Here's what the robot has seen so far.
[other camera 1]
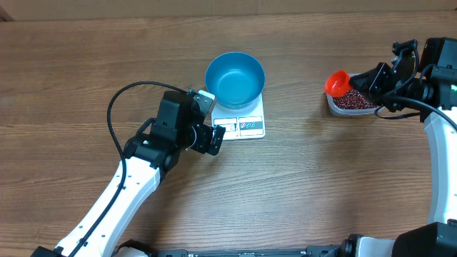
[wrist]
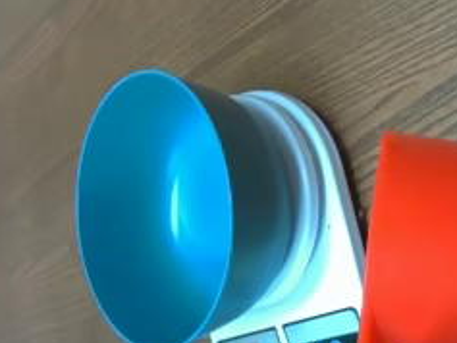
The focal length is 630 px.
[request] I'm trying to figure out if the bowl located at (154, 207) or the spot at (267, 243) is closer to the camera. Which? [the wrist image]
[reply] spot at (267, 243)
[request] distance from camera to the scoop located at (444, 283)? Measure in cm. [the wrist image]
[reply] 9.7
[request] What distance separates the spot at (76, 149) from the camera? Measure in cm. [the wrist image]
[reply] 68.9
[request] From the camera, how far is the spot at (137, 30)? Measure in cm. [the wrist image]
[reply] 59.8
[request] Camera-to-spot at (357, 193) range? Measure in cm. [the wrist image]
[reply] 39.2
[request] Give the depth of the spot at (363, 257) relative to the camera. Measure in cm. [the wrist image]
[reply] 37.2
